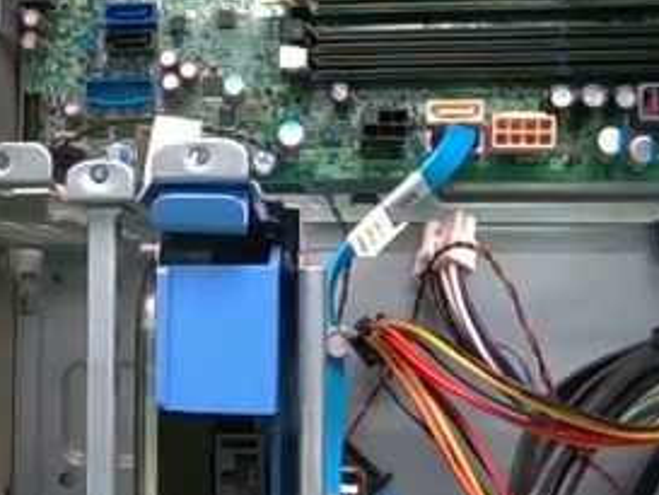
Is distance camera to pixel x=261, y=107 smaller than 600 millimeters?
a. Yes
b. No
Answer: a.
Estimate the distance between the camera and pixel x=380, y=8.
a. 310 millimeters
b. 190 millimeters
Answer: a.
depth of pixel x=401, y=73
a. 310 millimeters
b. 1058 millimeters
c. 572 millimeters
Answer: a.
Camera distance of pixel x=375, y=399?
a. 323 millimeters
b. 171 millimeters
Answer: a.
If I drew a straight line from pixel x=59, y=143 to pixel x=650, y=237, how long would it be?
a. 502 millimeters
b. 193 millimeters
c. 312 millimeters
d. 810 millimeters
Answer: b.
Estimate depth: pixel x=650, y=237.
a. 323 millimeters
b. 92 millimeters
c. 49 millimeters
d. 173 millimeters
Answer: a.
Please verify whether the lens is less than 180 millimeters from pixel x=59, y=143.
a. No
b. Yes
Answer: a.
